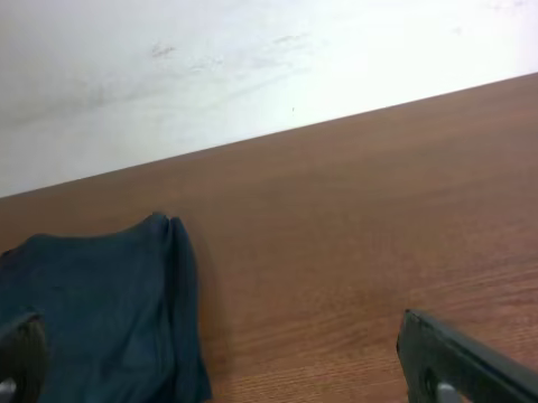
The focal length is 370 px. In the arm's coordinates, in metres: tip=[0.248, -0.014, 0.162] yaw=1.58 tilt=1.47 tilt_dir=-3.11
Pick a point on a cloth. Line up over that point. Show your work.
Cloth: at (105, 286)
Going straight down, the gripper lands: below the image
Error right in the image ≈ -0.139 m
Error up in the image ≈ 0.179 m
Image right, in the arm's axes = (cos(yaw), sin(yaw)) = (cos(1.58), sin(1.58)) = (-0.009, 1.000)
Image up, in the arm's axes = (-sin(yaw), cos(yaw)) = (-1.000, -0.009)
Move = error right × image right + error up × image up = -0.139 × (-0.009, 1.000) + 0.179 × (-1.000, -0.009) = (-0.178, -0.141) m
New position = tip + move = (0.248, -0.014) + (-0.178, -0.141) = (0.070, -0.155) m
Length of the move = √((-0.178)² + (-0.141)²) = 0.227 m
Lined up to begin with (within 0.02 m)? 0.227 ≥ 0.02, so no
